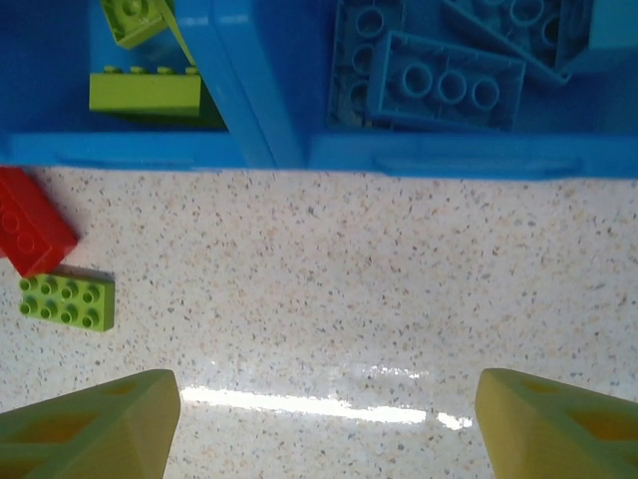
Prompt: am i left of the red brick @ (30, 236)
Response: nope

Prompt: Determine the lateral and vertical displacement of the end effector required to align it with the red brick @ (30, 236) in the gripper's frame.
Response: It's 179 millimetres to the left and 28 millimetres down.

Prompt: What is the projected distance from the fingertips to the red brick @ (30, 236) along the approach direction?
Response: The red brick @ (30, 236) is 144 millimetres ahead.

